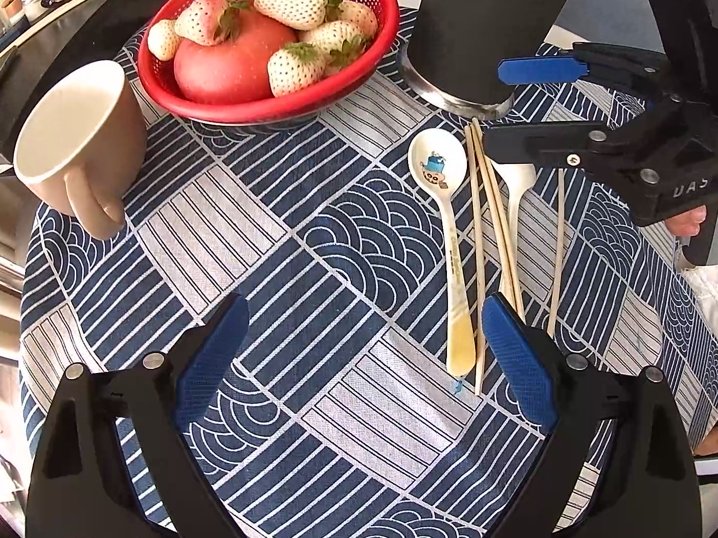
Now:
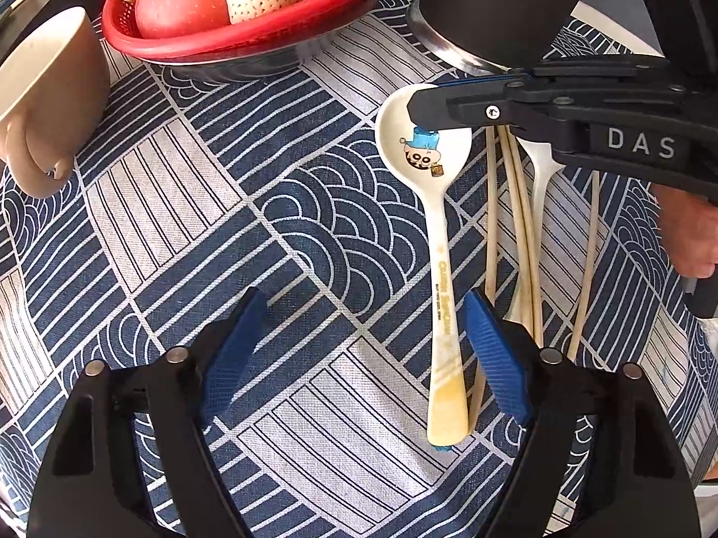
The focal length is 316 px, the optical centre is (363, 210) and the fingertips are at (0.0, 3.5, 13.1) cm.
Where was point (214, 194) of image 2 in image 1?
[262, 229]
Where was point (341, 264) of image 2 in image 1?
[370, 275]
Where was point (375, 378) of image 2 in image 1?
[404, 357]
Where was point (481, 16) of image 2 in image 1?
[463, 66]
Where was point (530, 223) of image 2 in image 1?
[507, 231]
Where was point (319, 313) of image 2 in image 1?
[358, 313]
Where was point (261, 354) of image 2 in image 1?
[316, 349]
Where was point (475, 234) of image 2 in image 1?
[467, 244]
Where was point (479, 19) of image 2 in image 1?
[461, 69]
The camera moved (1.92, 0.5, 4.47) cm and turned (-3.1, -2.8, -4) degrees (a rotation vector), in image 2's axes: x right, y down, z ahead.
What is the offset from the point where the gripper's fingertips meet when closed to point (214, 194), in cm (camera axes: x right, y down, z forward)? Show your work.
Match in image 1: (262, 229)
Lens distortion: too large to triangulate
Depth by eye ≈ 13.5 cm
Right of the camera ≈ -6.9 cm
Down from the camera ≈ -0.7 cm
From the fingertips = (right, down, depth) - fingertips = (-6.9, -0.7, 13.5) - (0.0, 3.5, 13.1) = (-6.9, -4.2, 0.4) cm
Between the fingers? no
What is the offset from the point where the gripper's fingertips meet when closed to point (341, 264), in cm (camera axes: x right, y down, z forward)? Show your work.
Match in image 1: (370, 275)
Lens distortion: small
With the camera's turn undone = (370, 275) rotated by (3.1, 2.8, 4) degrees = (381, 258)
Shift in x = 381 - 341 = 40 px
Pixels from centre = 381 - 363 = 18 px
Depth = (focal length × move right - pixels from centre × move ahead) / shift = (316 × 1.92 - 18 × 4.47) / 40 = (606.72 - 80.46) / 40 = 526.26 / 40 = 13.2 cm
Right of the camera = (x - centre x) × depth / focal length = (341 - 363) × 13.2 / 316 = -0.9 cm
Down from the camera = (y - centre y) × depth / focal length = (264 - 210) × 13.2 / 316 = 2.3 cm
From the fingertips = (right, down, depth) - fingertips = (-0.9, 2.3, 13.2) - (0.0, 3.5, 13.1) = (-0.9, -1.2, 0.1) cm
Between the fingers? maybe
